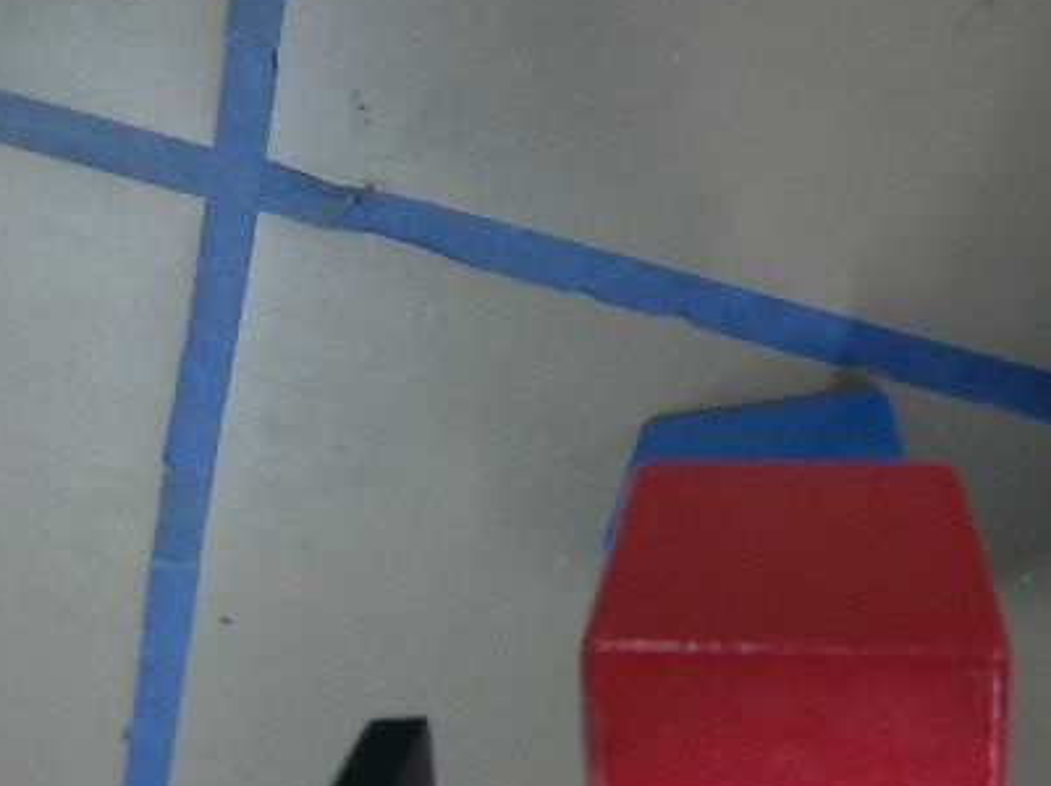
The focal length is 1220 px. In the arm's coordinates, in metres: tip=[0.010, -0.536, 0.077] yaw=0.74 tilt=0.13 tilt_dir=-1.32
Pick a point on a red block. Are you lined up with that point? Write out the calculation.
Red block: pixel (795, 651)
Where the gripper would land: (794, 737)
Offset right in the image ≈ 0.000 m
Offset up in the image ≈ 0.025 m
Image right, in the arm's axes = (cos(yaw), sin(yaw)) = (cos(0.74), sin(0.74)) = (0.738, 0.674)
Image up, in the arm's axes = (-sin(yaw), cos(yaw)) = (-0.674, 0.738)
Move = offset right · image right + offset up · image up = 0.000 · (0.738, 0.674) + 0.025 · (-0.674, 0.738) = (-0.017, 0.018) m
New position = tip + move = (0.010, -0.536) + (-0.017, 0.018) = (-0.007, -0.518) m
Distance to move = √((-0.017)² + 0.018²) = 0.025 m
Lined up (within 0.02 m)? 0.025 ≥ 0.02, so no
